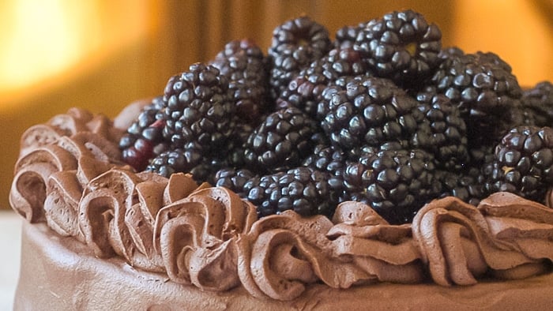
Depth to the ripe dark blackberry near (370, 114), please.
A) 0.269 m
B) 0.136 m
A
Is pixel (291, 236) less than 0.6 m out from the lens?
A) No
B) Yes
B
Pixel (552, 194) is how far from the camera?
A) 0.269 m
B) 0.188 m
A
